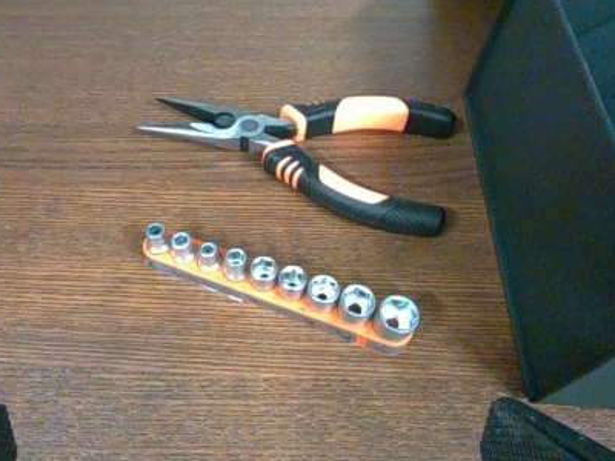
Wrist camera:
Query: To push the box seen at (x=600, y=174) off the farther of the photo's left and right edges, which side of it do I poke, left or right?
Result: right
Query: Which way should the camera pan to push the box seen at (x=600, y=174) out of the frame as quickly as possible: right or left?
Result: left
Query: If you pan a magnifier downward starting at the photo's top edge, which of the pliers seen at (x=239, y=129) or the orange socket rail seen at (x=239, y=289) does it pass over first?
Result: the pliers
